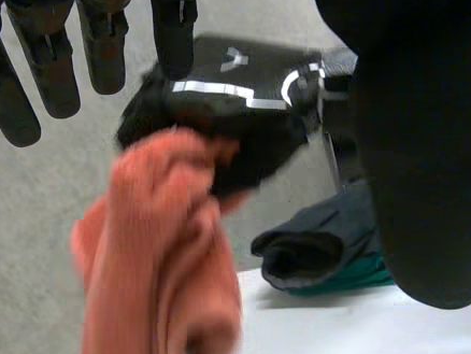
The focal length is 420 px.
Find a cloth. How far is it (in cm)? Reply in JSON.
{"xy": [327, 250], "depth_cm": 56.3}
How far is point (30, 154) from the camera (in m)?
0.717
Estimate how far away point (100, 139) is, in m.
0.840
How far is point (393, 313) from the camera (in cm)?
52.3
